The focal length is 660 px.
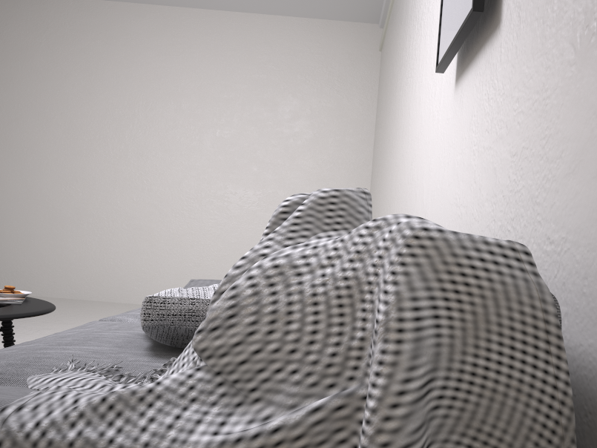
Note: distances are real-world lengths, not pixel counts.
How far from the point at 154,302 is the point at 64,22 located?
6559 mm

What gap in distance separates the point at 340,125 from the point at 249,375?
6.36 m

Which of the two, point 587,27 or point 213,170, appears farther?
point 213,170

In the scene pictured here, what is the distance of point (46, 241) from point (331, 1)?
12.7 ft

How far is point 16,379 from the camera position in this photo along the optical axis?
124 cm

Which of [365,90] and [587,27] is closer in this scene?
[587,27]

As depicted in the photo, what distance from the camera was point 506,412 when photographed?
0.75m

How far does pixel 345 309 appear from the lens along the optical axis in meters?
0.81

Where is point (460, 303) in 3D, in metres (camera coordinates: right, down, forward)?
(0.19, 0.09, 0.76)

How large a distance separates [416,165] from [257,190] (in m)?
4.12

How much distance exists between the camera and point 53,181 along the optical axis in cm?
717

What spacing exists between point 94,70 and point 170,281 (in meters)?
2.40

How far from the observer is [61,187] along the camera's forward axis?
7.16 m

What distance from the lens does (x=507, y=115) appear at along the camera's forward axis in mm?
1444

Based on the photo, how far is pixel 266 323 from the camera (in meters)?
0.85

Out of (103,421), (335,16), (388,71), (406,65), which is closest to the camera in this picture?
(103,421)

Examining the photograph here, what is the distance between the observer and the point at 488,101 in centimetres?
165

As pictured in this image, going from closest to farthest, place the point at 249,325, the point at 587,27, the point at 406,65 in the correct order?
the point at 249,325 < the point at 587,27 < the point at 406,65

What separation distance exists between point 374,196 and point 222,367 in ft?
17.4

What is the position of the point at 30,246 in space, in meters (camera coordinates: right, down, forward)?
(-2.82, 0.24, 7.16)

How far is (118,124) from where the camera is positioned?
716 cm

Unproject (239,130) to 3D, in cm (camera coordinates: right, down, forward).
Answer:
(-63, -100, 710)

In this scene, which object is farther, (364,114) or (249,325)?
(364,114)
